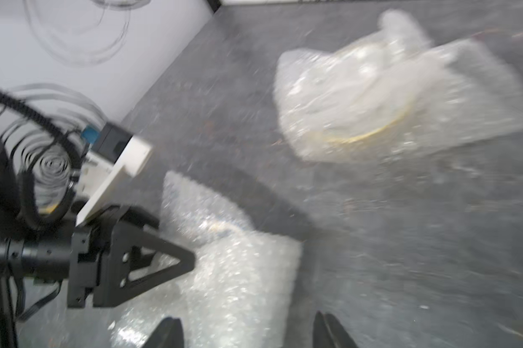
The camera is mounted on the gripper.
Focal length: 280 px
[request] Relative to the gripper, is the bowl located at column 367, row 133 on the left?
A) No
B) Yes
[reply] A
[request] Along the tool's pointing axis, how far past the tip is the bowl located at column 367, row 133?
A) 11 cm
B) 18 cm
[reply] B
